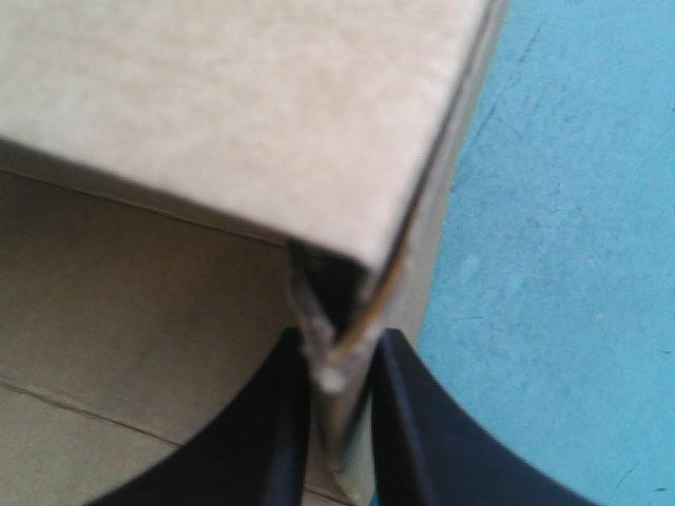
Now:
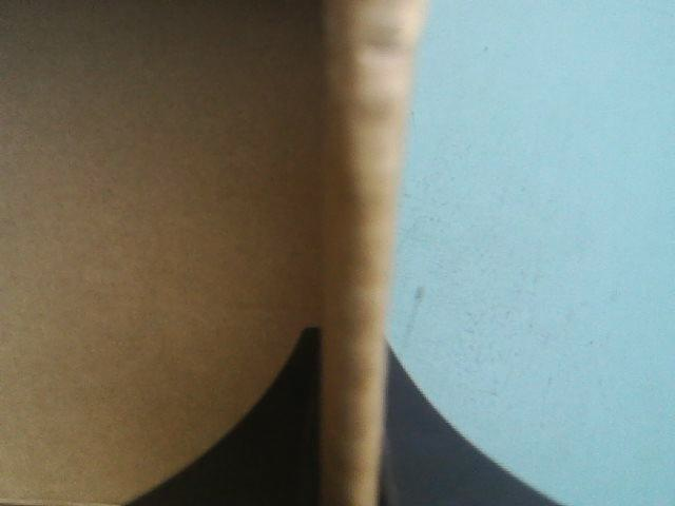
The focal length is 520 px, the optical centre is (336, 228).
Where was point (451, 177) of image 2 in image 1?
out of view
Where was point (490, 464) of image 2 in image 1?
on the gripper
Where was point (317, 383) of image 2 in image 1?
on the gripper
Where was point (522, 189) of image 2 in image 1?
out of view
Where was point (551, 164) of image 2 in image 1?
out of view
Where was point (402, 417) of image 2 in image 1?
on the gripper
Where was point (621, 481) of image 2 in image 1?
out of view
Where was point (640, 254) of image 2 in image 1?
out of view
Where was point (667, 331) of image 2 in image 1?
out of view
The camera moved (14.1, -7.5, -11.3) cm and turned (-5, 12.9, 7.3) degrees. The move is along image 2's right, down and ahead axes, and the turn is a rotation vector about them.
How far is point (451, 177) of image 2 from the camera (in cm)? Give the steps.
Match in image 1: out of view, so can't triangulate
Depth by eye ~ 40.9 cm
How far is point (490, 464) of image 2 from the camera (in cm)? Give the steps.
Match in image 1: it moves with the camera, so can't triangulate
Depth by eye ~ 6.9 cm
